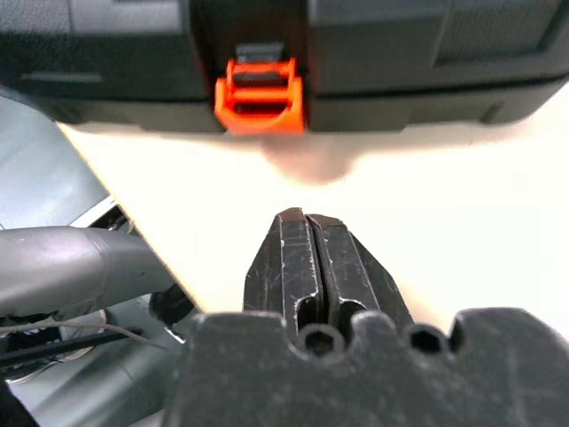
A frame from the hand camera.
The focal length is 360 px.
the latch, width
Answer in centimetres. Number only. 2.9
